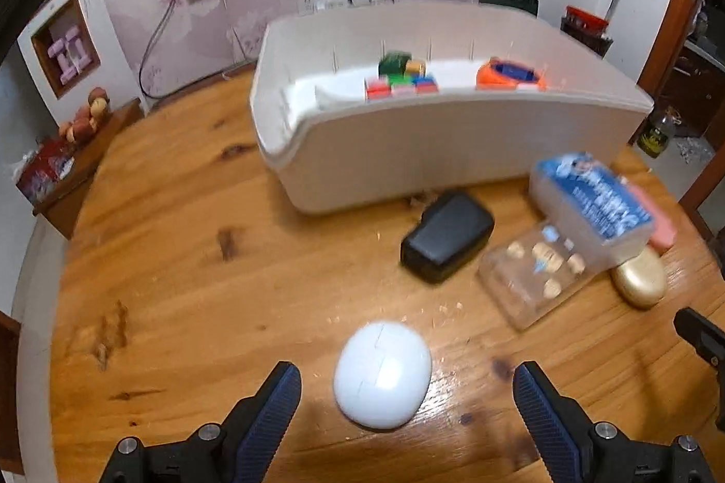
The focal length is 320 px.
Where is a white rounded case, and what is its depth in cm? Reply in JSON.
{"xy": [382, 375], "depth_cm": 14.1}
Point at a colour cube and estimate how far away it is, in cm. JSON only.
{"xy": [400, 86], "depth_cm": 19.8}
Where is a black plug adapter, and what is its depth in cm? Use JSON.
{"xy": [447, 243], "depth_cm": 17.6}
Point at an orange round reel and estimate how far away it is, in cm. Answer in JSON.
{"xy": [509, 75], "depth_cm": 25.5}
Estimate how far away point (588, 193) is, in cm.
17.5
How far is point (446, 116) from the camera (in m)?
0.155
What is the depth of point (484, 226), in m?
0.182
